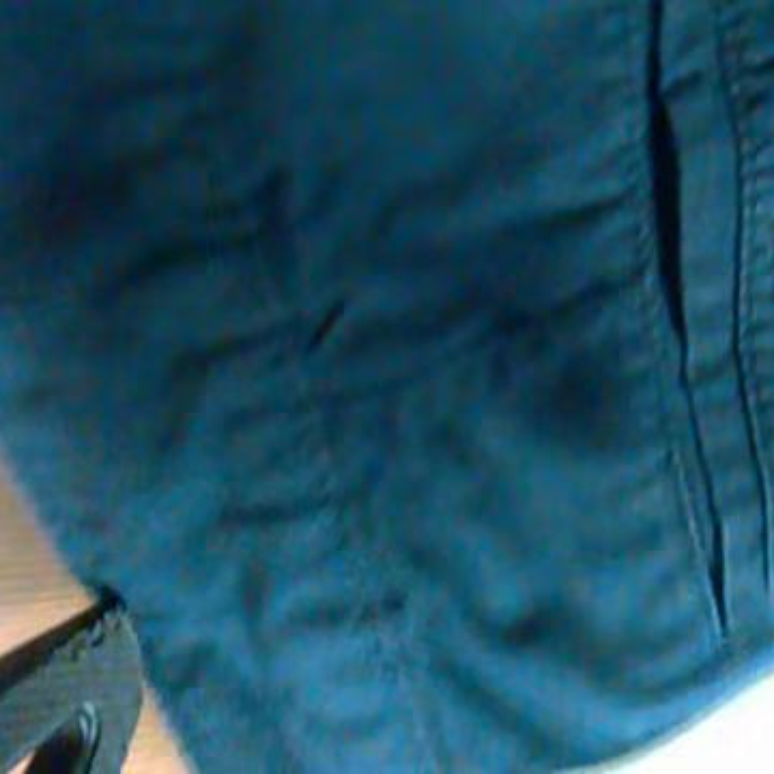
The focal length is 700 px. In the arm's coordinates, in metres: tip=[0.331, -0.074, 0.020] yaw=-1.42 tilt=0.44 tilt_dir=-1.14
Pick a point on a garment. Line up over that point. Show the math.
Garment: at (532, 332)
Spot straight below the gripper: (395, 512)
Error right in the picture: about 0.028 m
Error up in the picture: about 0.030 m
Picture right, in the arm's axes = (cos(yaw), sin(yaw)) = (cos(-1.42), sin(-1.42)) = (0.150, -0.989)
Picture up, in the arm's axes = (-sin(yaw), cos(yaw)) = (0.989, 0.150)
Move = error right * picture right + error up * picture up = 0.028 * (0.150, -0.989) + 0.030 * (0.989, 0.150) = (0.034, -0.023) m
Target = tip + move = (0.331, -0.074) + (0.034, -0.023) = (0.365, -0.097) m
Length of the move = sqrt(0.034^2 + (-0.023)^2) = 0.041 m
Lined up before moving (within 0.02 m)? 0.041 >= 0.02, so no
